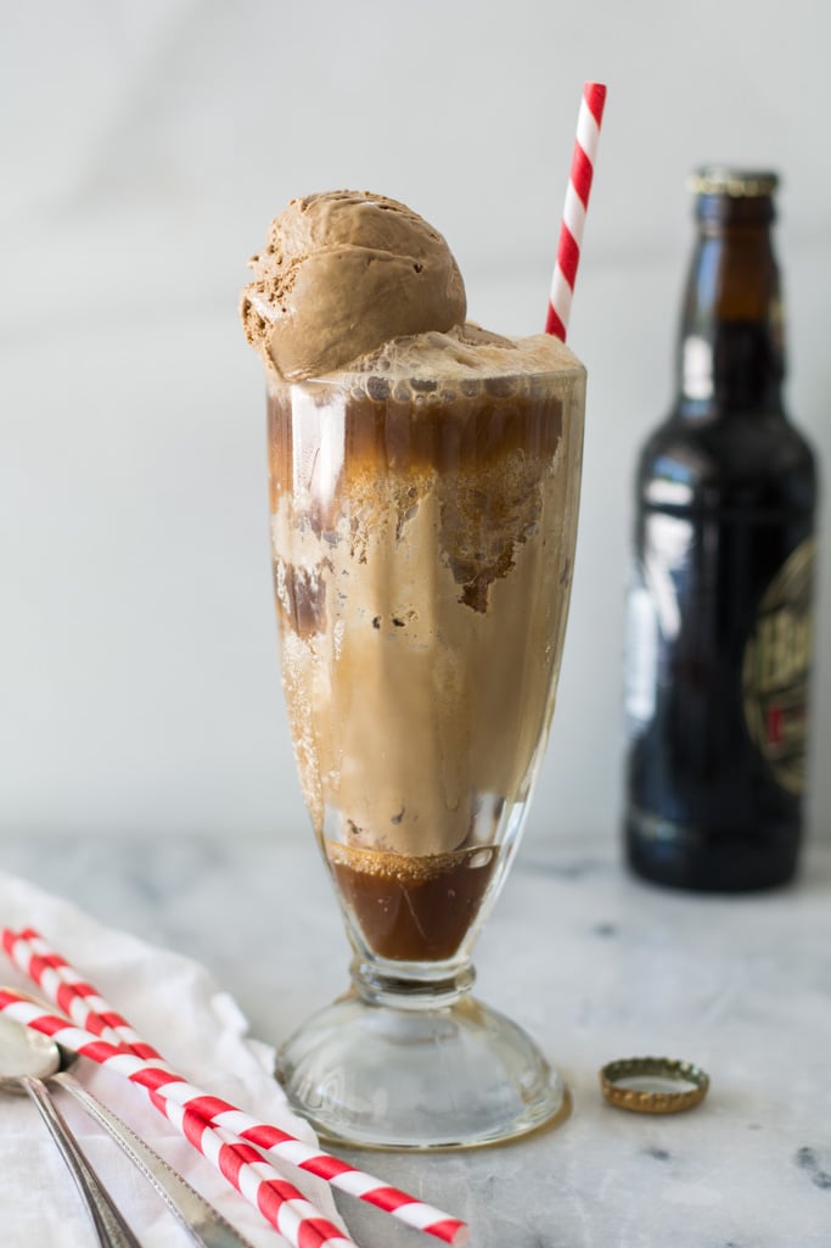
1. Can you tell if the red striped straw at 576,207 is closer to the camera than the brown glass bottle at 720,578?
yes
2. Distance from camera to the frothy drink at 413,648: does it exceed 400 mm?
yes
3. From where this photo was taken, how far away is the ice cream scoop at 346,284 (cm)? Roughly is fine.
60 cm
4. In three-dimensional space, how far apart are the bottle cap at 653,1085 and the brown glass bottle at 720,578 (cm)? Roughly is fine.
20 cm
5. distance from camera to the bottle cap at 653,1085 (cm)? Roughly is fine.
67 cm
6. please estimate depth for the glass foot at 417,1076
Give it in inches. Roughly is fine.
26 in
